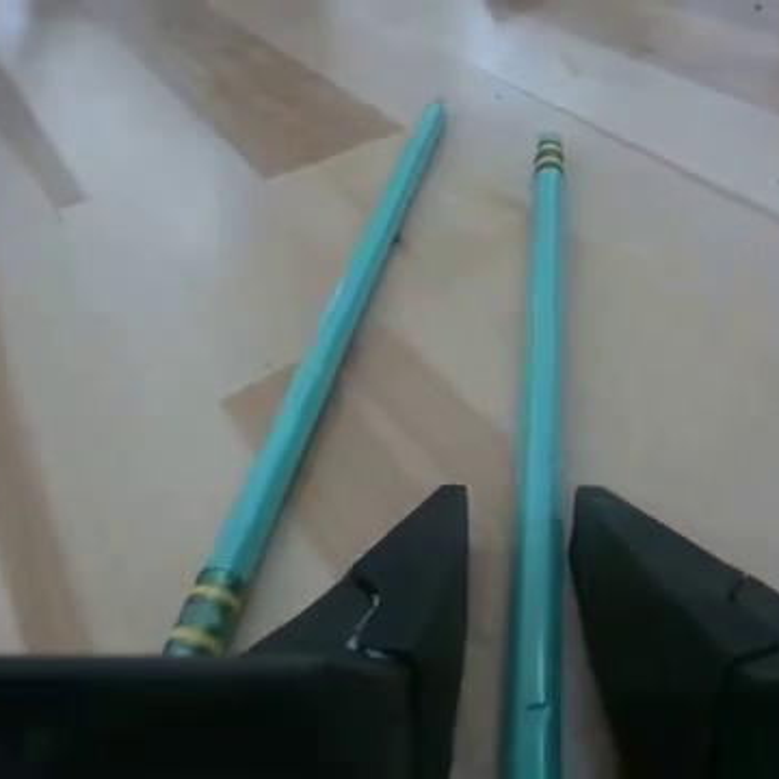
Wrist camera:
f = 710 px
How far is the teal pen near (x=208, y=617) from where the picture was taken in cm? Digits only.

8.4

Could you tell me how far to the left or right the teal pen near (x=208, y=617) is from the fingers in cm? Digits only. Count right as positive.

-4.0

